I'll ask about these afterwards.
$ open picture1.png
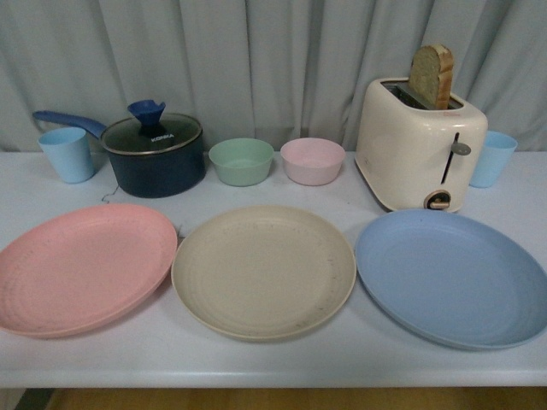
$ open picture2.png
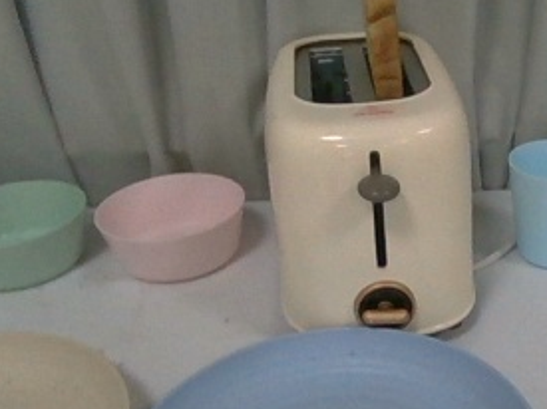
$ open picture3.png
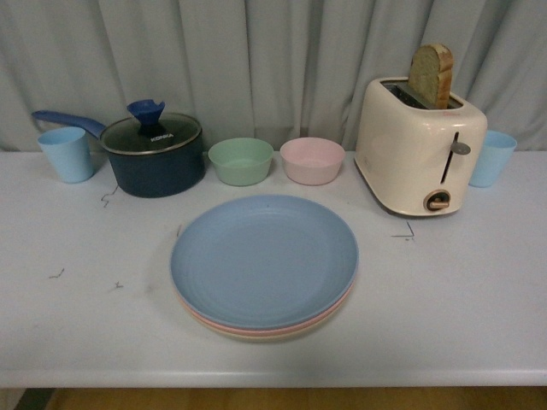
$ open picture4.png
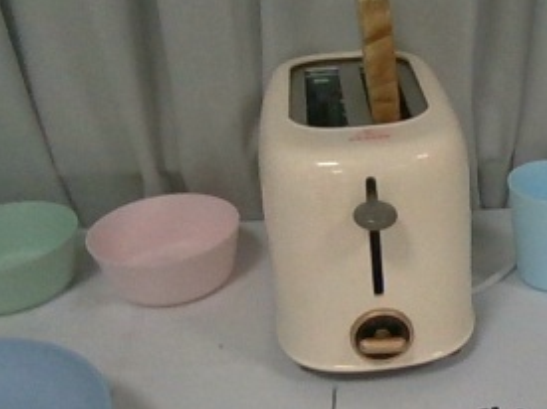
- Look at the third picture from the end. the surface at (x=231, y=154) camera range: 71 centimetres
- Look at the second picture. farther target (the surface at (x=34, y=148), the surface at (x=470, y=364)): the surface at (x=34, y=148)
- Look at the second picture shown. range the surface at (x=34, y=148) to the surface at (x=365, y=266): 36 centimetres
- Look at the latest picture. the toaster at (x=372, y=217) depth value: 43 centimetres
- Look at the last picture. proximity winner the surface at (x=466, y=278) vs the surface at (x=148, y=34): the surface at (x=466, y=278)
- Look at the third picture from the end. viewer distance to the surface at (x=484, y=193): 71 centimetres
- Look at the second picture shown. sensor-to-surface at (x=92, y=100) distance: 70 centimetres
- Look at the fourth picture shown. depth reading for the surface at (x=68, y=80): 67 centimetres
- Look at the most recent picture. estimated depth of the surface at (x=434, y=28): 60 centimetres
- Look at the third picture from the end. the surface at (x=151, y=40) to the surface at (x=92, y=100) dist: 8 centimetres
